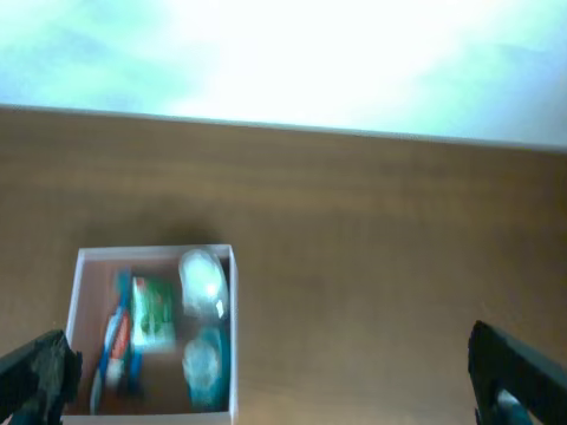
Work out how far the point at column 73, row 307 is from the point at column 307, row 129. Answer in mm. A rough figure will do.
445mm
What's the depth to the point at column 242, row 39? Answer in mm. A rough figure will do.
495mm
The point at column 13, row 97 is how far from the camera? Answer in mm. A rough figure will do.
632mm
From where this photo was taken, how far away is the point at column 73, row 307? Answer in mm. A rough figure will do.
437mm
